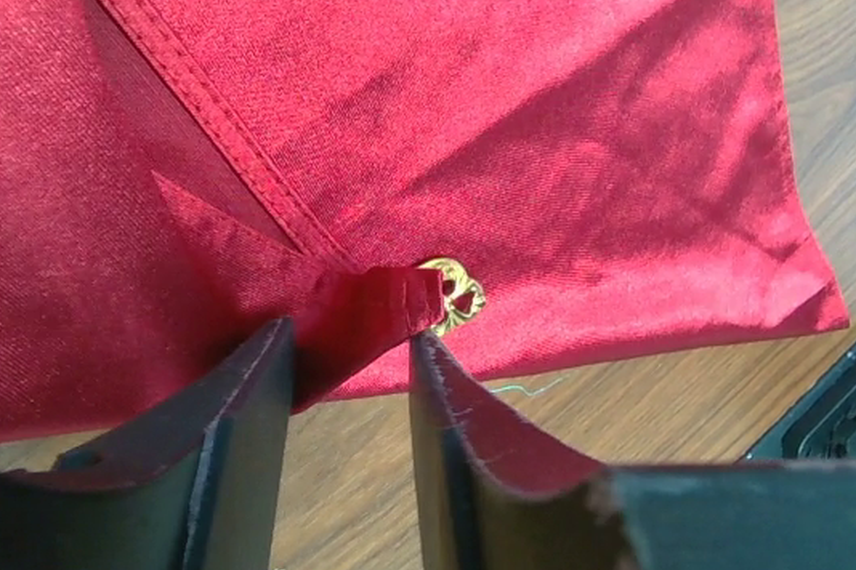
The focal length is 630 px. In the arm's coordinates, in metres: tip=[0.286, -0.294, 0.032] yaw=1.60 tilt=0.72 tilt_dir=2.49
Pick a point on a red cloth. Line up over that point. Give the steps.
Red cloth: at (189, 92)
Spot straight below the gripper: (349, 337)
Error right in the picture ≈ -0.029 m
Error up in the picture ≈ 0.057 m
Picture right, in the arm's axes = (cos(yaw), sin(yaw)) = (cos(1.60), sin(1.60)) = (-0.029, 1.000)
Picture up, in the arm's axes = (-sin(yaw), cos(yaw)) = (-1.000, -0.029)
Move = error right · picture right + error up · picture up = -0.029 · (-0.029, 1.000) + 0.057 · (-1.000, -0.029) = (-0.056, -0.031) m
Goal = tip + move = (0.286, -0.294) + (-0.056, -0.031) = (0.230, -0.325) m
Distance to move = √((-0.056)² + (-0.031)²) = 0.064 m
Lined up before moving (within 0.02 m)? 0.064 ≥ 0.02, so no
